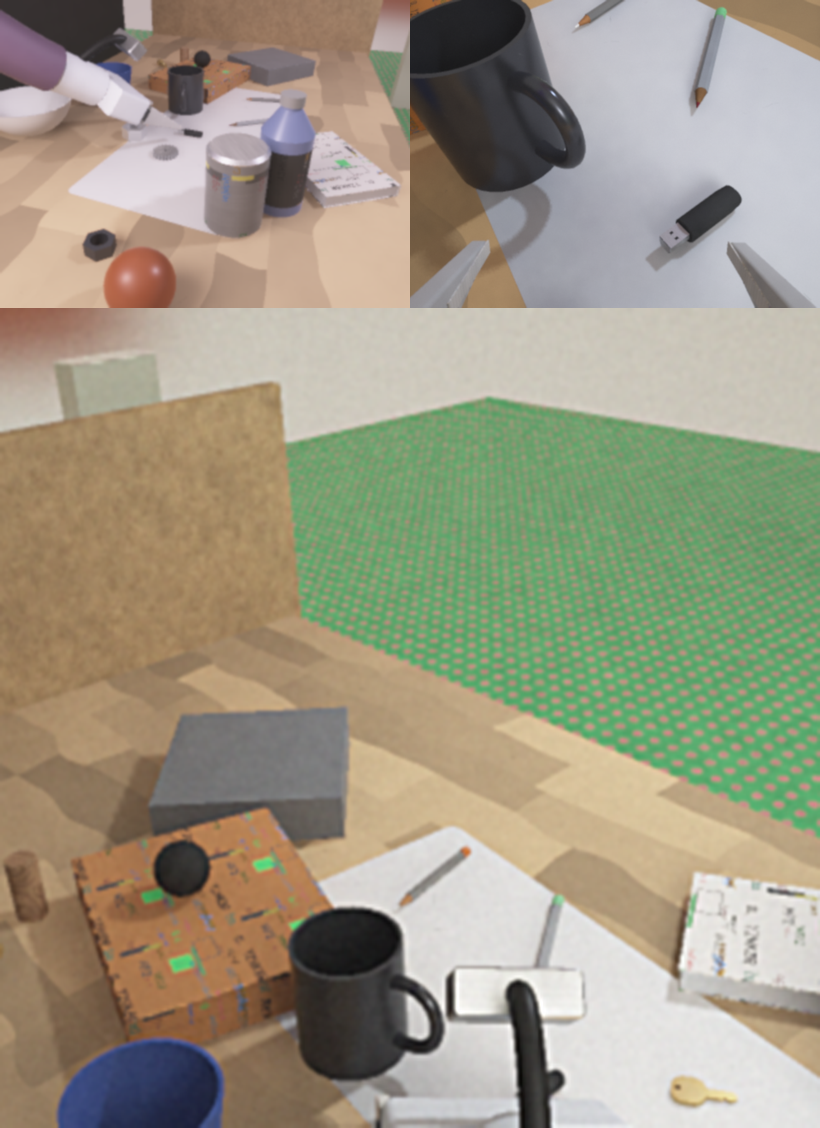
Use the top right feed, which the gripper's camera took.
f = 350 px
**Do you think the plug located at x=701, y=218 or the pencil located at x=710, y=56 is closer to the camera?**
the plug

**The mug located at x=484, y=91 is how far from the camera?**
15.2 cm

**Taking 29 cm as the threshold, is the point at x=739, y=226 beyond it from the camera? Answer yes or no.**
no

